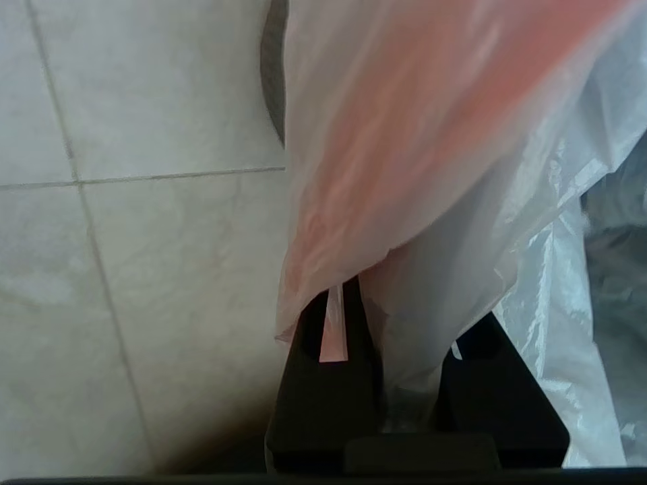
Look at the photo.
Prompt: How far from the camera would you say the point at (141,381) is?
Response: 43.8 cm

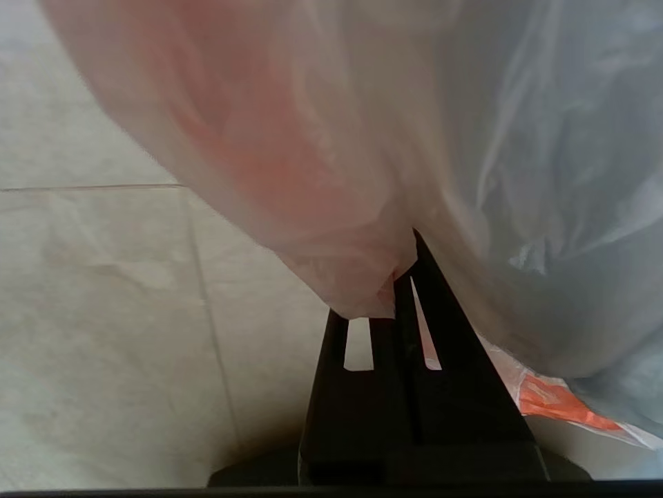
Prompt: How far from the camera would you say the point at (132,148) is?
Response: 34.9 cm

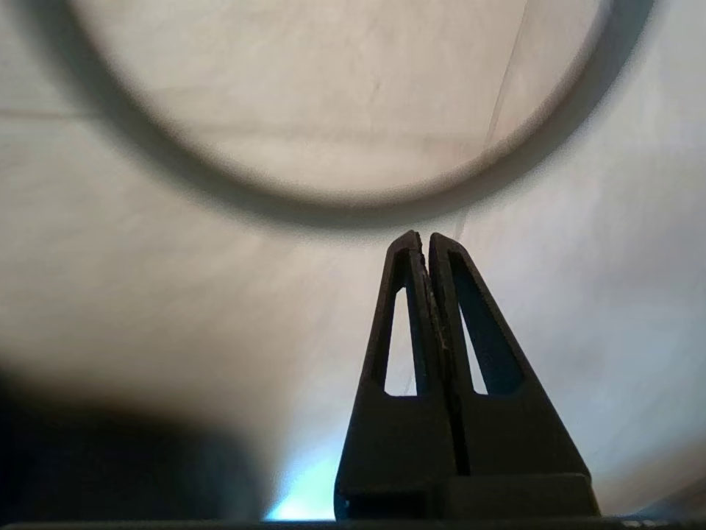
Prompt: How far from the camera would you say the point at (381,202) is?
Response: 27.5 cm

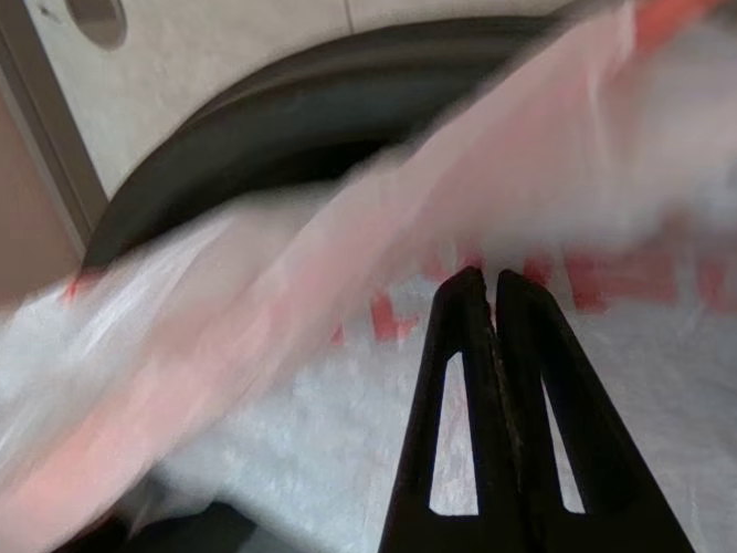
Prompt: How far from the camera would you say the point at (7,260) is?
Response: 61.3 cm

